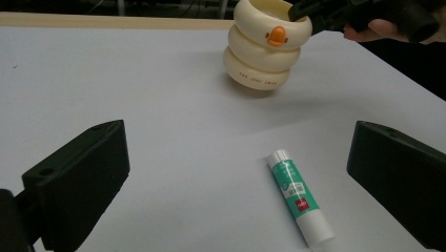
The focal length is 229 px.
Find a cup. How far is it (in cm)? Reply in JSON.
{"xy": [263, 49], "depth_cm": 28.1}
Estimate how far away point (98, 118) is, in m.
0.26
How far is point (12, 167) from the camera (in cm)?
19.9
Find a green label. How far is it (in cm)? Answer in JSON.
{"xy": [295, 191], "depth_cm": 22.3}
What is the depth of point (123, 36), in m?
0.38
